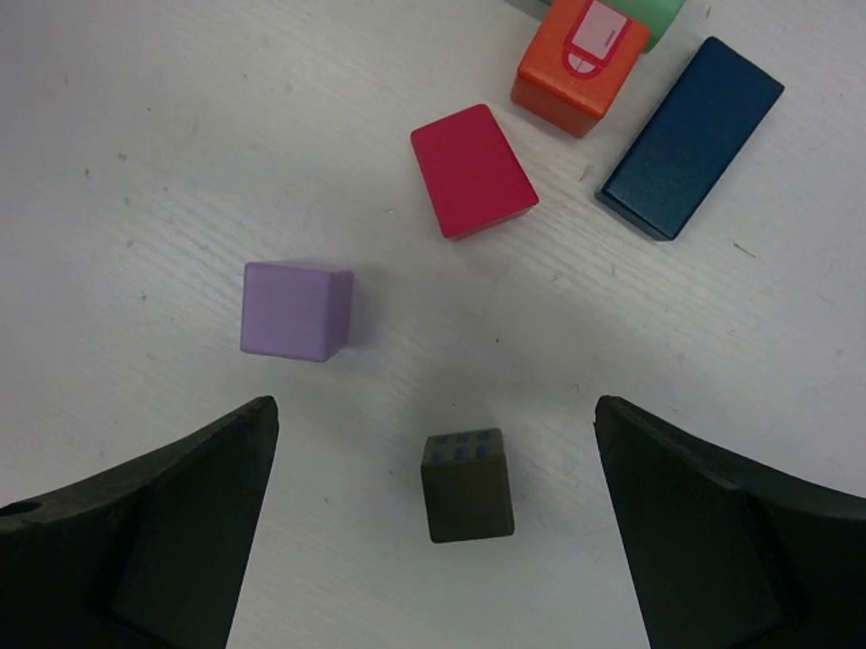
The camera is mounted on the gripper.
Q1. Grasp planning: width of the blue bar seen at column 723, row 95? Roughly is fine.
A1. Roughly 3 centimetres.

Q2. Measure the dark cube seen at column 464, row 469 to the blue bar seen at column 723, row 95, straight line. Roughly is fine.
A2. About 15 centimetres, straight-line.

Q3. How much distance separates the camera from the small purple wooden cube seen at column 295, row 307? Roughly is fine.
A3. The depth is 17 centimetres.

